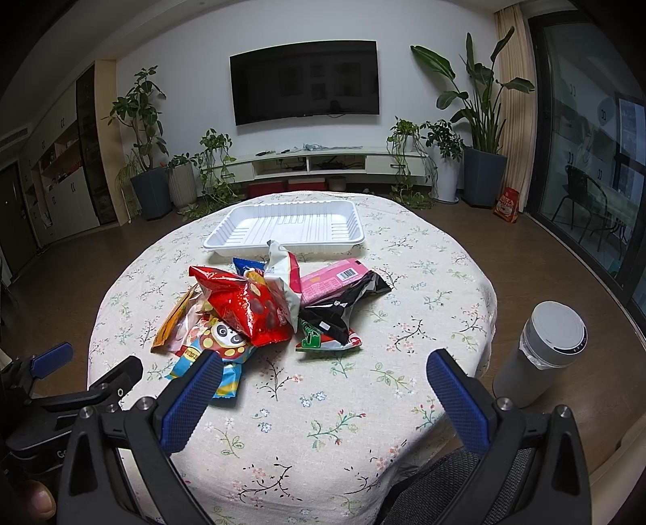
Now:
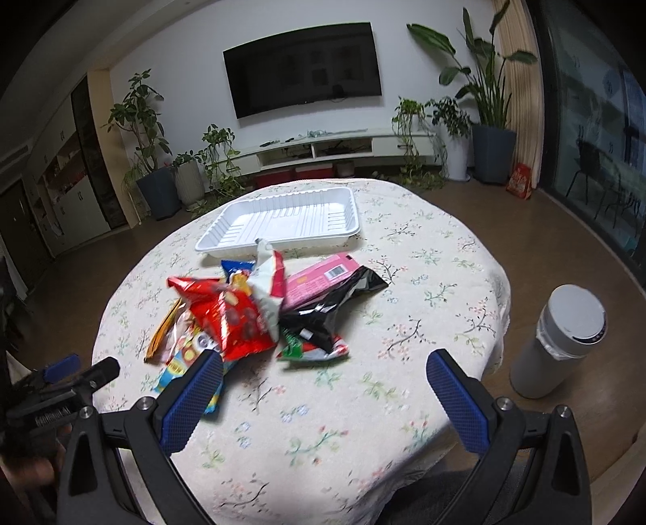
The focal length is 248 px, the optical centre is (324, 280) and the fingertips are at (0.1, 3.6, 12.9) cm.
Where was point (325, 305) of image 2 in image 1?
[342, 301]
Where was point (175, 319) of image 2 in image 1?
[186, 310]
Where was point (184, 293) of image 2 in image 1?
[206, 283]
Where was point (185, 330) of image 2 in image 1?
[197, 321]
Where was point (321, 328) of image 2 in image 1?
[338, 321]
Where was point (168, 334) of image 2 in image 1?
[179, 324]
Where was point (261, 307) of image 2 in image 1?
[285, 299]
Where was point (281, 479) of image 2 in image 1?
[304, 461]
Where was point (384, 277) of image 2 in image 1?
[387, 283]
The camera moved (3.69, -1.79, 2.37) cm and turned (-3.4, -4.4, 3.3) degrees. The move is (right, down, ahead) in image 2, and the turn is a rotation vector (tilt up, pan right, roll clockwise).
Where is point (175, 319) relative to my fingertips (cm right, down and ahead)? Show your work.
In image 1: (186, 310)
Lens distortion: too large to triangulate
Depth by eye ≈ 27.8 cm
Right of the camera ≈ -19.2 cm
Down from the camera ≈ 5.1 cm
From the fingertips = (right, down, depth) − fingertips = (-19.2, 5.1, 27.8) − (0.1, 3.6, 12.9) = (-19.3, 1.5, 14.9) cm
Between the fingers? no
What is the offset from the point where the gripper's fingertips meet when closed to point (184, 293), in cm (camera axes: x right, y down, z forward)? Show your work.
In image 1: (206, 283)
Lens distortion: too large to triangulate
Depth by eye ≈ 22.1 cm
Right of the camera ≈ -14.0 cm
Down from the camera ≈ 1.3 cm
From the fingertips = (right, down, depth) − fingertips = (-14.0, 1.3, 22.1) − (0.1, 3.6, 12.9) = (-14.1, -2.3, 9.2) cm
Between the fingers? no
